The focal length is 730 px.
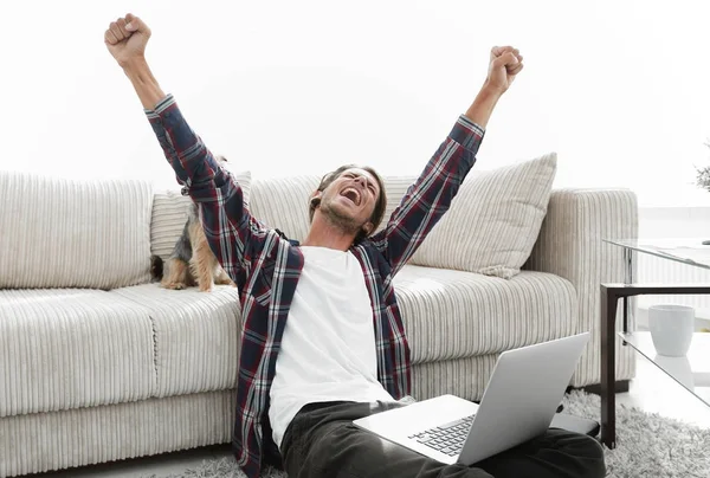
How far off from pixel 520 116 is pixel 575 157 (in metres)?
0.39

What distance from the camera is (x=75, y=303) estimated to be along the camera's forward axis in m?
1.94

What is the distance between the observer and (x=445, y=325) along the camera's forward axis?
2.18 m

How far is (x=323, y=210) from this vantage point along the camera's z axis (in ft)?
6.01

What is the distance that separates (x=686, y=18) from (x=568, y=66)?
721 millimetres

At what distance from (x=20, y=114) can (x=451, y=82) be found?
2113 mm

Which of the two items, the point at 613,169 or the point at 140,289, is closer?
the point at 140,289

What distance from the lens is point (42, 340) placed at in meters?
1.72

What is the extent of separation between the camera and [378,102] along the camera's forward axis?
12.5 ft

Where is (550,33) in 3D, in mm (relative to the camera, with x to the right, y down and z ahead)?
(1074, -1126, 4031)

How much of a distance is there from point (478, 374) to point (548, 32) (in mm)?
2403

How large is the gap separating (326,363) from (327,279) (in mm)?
225

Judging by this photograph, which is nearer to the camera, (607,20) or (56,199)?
(56,199)

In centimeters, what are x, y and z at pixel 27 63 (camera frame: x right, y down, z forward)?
(-137, -74, 308)

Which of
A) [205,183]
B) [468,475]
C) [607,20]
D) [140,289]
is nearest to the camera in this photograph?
[468,475]

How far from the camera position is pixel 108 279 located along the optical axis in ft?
7.69

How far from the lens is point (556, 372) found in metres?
1.31

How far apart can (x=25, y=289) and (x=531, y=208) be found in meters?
1.64

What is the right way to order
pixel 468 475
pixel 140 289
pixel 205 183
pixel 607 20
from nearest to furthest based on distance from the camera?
pixel 468 475 → pixel 205 183 → pixel 140 289 → pixel 607 20

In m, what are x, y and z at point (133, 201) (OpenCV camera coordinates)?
(-0.73, -0.12, 2.42)

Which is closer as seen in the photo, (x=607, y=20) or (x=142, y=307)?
(x=142, y=307)

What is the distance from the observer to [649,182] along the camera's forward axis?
13.4 feet

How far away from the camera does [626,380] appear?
2559 mm
